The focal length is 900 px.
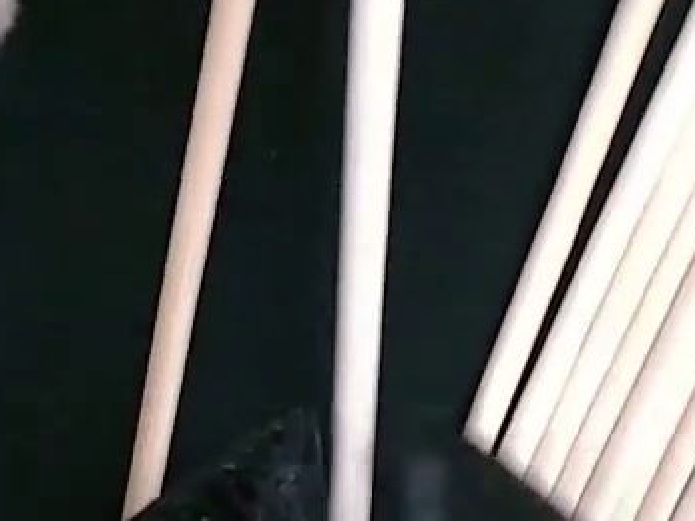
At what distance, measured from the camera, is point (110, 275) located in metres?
0.15

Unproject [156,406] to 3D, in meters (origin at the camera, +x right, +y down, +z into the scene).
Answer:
(-0.032, 0.024, 0.151)

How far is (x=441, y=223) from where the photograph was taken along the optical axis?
14.2cm

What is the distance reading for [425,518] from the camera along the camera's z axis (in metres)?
0.16

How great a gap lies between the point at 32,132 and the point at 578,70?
0.269ft

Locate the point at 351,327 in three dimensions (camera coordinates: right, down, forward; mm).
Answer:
(1, 10, 139)

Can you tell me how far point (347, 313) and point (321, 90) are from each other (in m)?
0.03

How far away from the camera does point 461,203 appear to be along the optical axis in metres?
0.14

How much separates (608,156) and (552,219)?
1.3cm

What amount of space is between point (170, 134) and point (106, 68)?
13 mm

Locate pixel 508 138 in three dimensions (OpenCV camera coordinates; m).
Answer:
(0.024, -0.018, 0.138)

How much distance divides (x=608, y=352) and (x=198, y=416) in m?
0.07

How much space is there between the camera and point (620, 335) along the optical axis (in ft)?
0.47

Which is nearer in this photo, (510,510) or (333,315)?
(510,510)

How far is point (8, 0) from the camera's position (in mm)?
135

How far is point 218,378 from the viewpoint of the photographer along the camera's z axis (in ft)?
0.49

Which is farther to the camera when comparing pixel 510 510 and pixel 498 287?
pixel 498 287

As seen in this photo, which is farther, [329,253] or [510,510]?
[329,253]

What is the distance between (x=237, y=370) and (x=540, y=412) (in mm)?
51

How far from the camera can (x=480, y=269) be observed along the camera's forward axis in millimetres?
143

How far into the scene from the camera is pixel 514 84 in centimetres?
13.5
